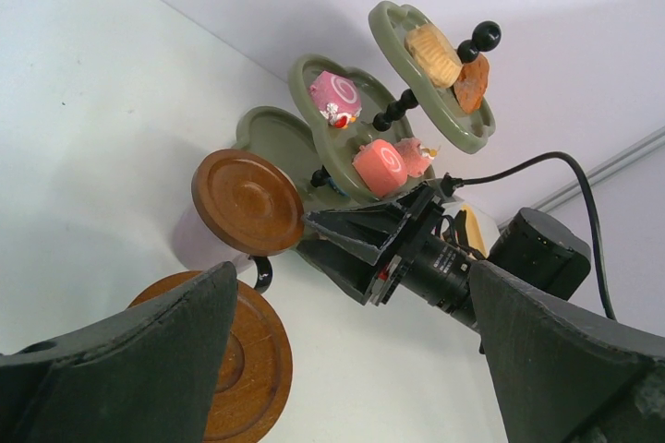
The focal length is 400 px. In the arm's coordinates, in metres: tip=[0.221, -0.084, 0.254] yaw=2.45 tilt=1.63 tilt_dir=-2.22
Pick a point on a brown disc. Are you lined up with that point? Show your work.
Brown disc: at (245, 196)
Going straight down, the gripper lands at: (125, 427)
Offset right in the picture ≈ 0.007 m
Offset up in the picture ≈ 0.175 m
Picture right, in the arm's axes = (cos(yaw), sin(yaw)) = (cos(2.45), sin(2.45)) = (-0.770, 0.638)
Picture up, in the arm's axes = (-sin(yaw), cos(yaw)) = (-0.638, -0.770)
Move = offset right · picture right + offset up · picture up = 0.007 · (-0.770, 0.638) + 0.175 · (-0.638, -0.770) = (-0.117, -0.130) m
Goal = tip + move = (0.221, -0.084) + (-0.117, -0.130) = (0.104, -0.214) m
Length of the move = √((-0.117)² + (-0.130)²) = 0.175 m
Lined up (within 0.02 m)? 0.175 ≥ 0.02, so no
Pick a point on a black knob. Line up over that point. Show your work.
Black knob: at (487, 34)
Going straight down, the gripper lands at: (125, 427)
Offset right in the picture ≈ 0.126 m
Offset up in the picture ≈ 0.323 m
Picture right, in the arm's axes = (cos(yaw), sin(yaw)) = (cos(2.45), sin(2.45)) = (-0.770, 0.638)
Picture up, in the arm's axes = (-sin(yaw), cos(yaw)) = (-0.638, -0.770)
Move = offset right · picture right + offset up · picture up = 0.126 · (-0.770, 0.638) + 0.323 · (-0.638, -0.770) = (-0.303, -0.168) m
Goal = tip + move = (0.221, -0.084) + (-0.303, -0.168) = (-0.082, -0.252) m
Length of the move = √((-0.303)² + (-0.168)²) = 0.346 m
Lined up to begin with (within 0.02 m)? 0.346 ≥ 0.02, so no
